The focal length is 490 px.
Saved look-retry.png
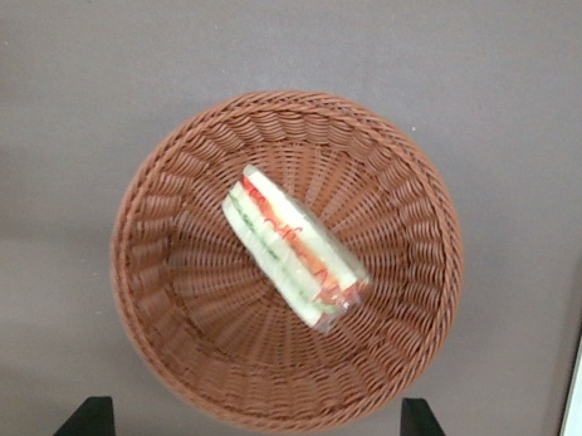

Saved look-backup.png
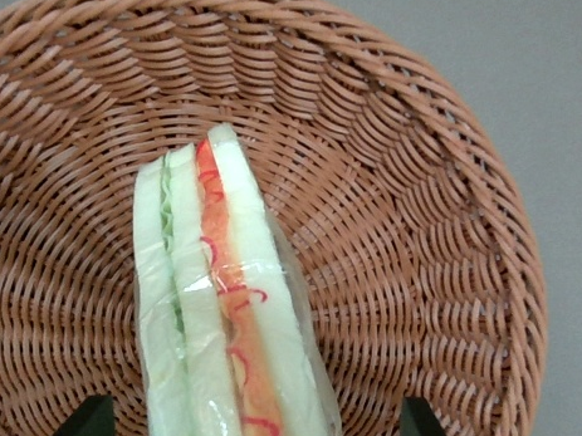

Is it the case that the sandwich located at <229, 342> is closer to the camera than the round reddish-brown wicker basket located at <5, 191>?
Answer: yes
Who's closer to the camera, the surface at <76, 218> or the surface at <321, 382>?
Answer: Depth-wise, of the surface at <76, 218> and the surface at <321, 382>, the nearer is the surface at <321, 382>.
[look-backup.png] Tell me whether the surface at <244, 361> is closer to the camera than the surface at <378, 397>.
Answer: yes
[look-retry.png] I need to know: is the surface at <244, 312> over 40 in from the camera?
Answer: no
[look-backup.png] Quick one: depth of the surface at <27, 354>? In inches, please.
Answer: The scene depth at the surface at <27, 354> is 9.1 in.
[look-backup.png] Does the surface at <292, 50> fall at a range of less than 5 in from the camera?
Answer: no
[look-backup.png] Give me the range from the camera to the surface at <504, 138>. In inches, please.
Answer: Along the camera's viewing axis, the surface at <504, 138> is 10.0 in out.
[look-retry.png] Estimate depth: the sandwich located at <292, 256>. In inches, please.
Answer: The sandwich located at <292, 256> lies at roughly 13.8 in from the camera.
